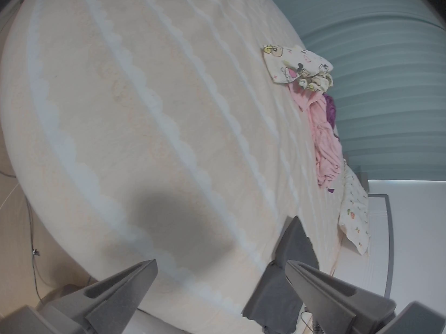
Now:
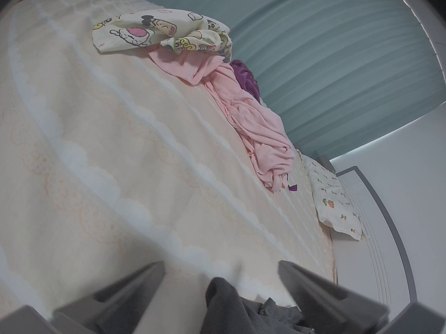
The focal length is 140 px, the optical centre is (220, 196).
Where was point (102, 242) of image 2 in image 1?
[285, 186]
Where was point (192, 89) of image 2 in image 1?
[302, 113]
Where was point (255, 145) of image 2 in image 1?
[322, 158]
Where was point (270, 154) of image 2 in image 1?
[328, 167]
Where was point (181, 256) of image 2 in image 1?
[295, 198]
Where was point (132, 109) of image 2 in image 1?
[290, 133]
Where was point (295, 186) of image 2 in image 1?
[332, 190]
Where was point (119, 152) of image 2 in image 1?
[289, 155]
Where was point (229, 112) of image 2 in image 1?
[314, 133]
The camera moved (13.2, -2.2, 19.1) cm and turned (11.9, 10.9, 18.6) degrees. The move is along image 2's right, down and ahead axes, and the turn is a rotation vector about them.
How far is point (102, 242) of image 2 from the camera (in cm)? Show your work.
Same point in image 1: (285, 186)
Lens distortion: too large to triangulate
Estimated depth ≈ 6.2 cm
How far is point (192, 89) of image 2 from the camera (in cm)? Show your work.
Same point in image 1: (302, 113)
Lens distortion: too large to triangulate
Estimated depth ≈ 19.7 cm
